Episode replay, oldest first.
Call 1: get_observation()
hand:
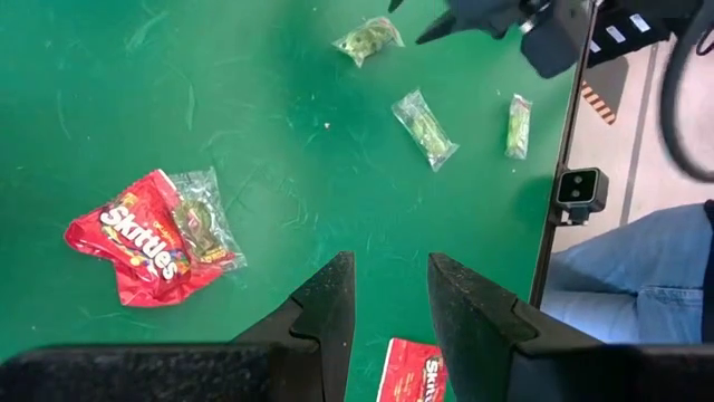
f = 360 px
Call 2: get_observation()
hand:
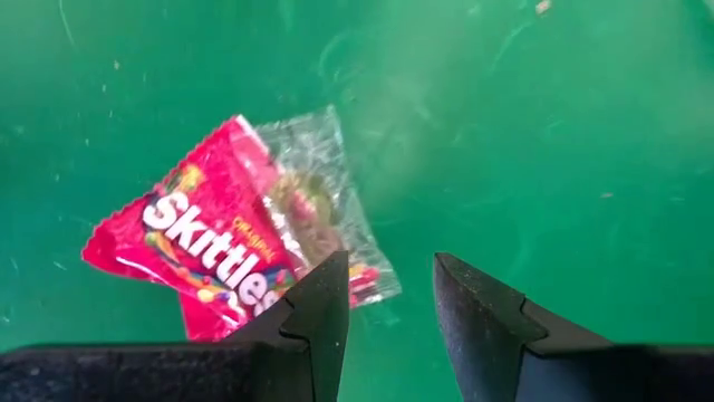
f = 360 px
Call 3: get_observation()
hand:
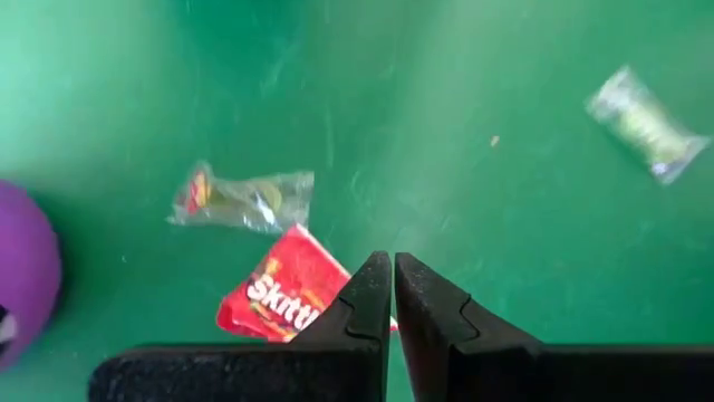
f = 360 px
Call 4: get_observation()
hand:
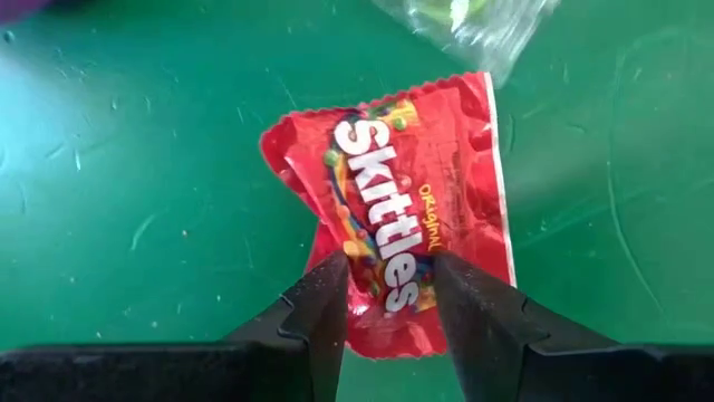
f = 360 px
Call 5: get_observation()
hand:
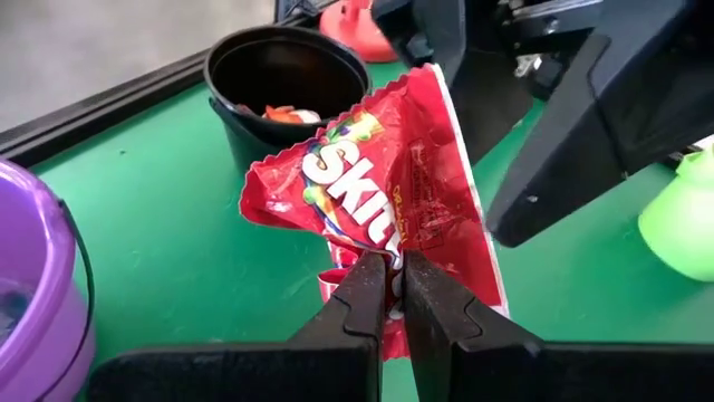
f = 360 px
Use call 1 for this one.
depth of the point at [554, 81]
about 46.5 cm

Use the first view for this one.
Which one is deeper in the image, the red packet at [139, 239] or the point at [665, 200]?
the point at [665, 200]

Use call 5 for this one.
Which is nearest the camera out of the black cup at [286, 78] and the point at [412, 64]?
the point at [412, 64]

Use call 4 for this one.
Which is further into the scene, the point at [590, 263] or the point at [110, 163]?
the point at [110, 163]

